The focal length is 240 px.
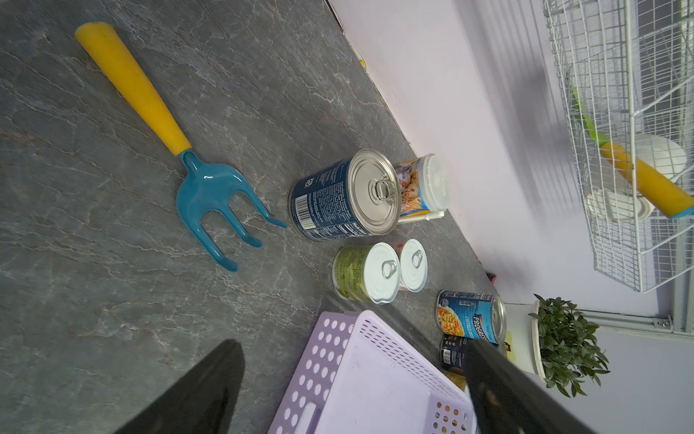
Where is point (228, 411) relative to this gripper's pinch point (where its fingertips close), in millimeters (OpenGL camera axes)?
(-50, -26, -5)

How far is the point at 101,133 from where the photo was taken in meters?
0.196

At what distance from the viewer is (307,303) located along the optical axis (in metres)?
0.306

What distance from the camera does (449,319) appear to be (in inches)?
19.29

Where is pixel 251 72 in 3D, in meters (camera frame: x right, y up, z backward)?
(-0.119, 0.159, -0.293)

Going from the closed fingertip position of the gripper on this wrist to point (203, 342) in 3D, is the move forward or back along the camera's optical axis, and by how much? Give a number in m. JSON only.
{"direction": "forward", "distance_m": 0.129}

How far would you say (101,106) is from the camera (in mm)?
198

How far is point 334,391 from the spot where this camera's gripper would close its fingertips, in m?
0.174

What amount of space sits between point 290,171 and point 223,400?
25.4 cm

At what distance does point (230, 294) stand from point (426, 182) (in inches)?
9.20

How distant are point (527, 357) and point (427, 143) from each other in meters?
0.496

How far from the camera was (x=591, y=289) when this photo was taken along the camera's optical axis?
2.257ft

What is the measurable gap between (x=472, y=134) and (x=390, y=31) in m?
0.243

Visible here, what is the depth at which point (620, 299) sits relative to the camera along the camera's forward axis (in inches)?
26.56

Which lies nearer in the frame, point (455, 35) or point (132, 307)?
point (132, 307)

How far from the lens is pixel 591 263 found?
2.046 feet

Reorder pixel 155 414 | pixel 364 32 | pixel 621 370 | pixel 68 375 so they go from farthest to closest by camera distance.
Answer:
pixel 621 370 > pixel 364 32 > pixel 68 375 > pixel 155 414

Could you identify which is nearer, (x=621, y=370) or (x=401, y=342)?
(x=401, y=342)

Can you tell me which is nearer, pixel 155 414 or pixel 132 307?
pixel 155 414

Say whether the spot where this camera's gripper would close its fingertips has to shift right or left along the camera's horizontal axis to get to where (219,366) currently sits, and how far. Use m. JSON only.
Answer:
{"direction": "left", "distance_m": 0.047}

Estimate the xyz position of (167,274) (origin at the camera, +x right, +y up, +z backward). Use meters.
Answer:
(-0.160, -0.050, -0.212)

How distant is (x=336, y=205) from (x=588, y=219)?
41.3cm

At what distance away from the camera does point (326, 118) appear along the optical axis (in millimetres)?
370

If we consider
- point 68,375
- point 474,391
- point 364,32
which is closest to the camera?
point 474,391

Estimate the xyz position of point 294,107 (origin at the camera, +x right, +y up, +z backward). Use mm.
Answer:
(-75, 135, -331)

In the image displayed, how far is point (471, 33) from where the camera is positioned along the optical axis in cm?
38.5

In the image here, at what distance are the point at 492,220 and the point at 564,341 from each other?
0.960ft
